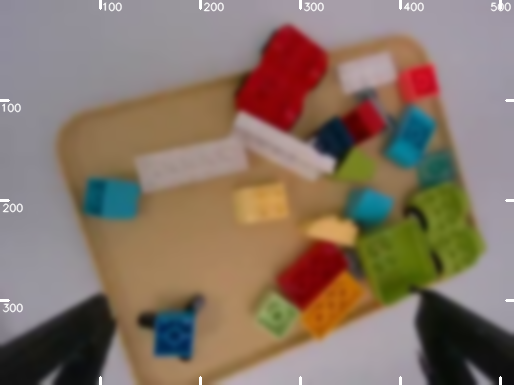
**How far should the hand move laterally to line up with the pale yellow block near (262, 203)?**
0.2 cm left

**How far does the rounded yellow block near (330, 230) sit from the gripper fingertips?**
about 20.1 cm

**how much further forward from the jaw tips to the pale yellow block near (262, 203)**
about 18.5 cm

